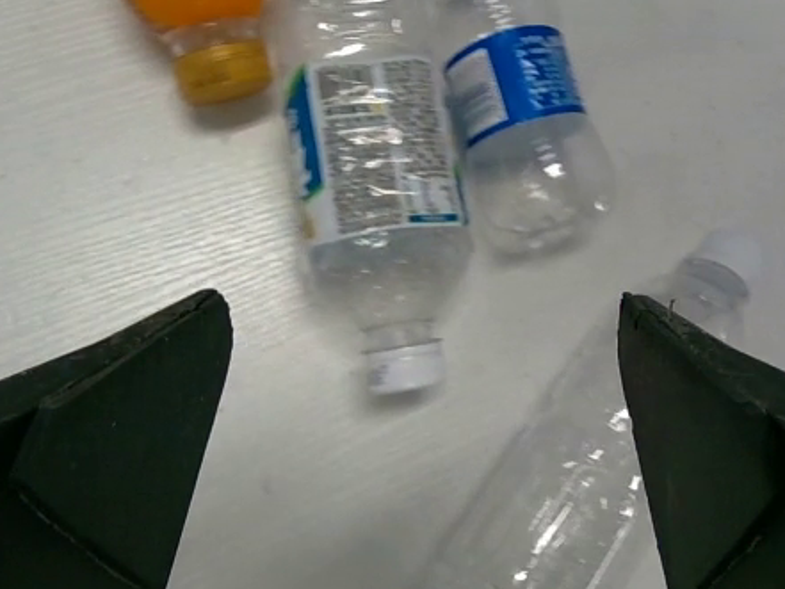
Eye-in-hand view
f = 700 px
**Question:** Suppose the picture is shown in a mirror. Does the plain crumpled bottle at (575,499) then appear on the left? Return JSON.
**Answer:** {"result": "yes"}

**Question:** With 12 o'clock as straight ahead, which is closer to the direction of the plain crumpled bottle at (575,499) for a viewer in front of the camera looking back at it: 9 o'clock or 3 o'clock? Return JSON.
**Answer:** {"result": "9 o'clock"}

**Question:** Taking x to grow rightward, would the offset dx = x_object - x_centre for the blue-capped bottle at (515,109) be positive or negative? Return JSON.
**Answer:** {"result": "positive"}

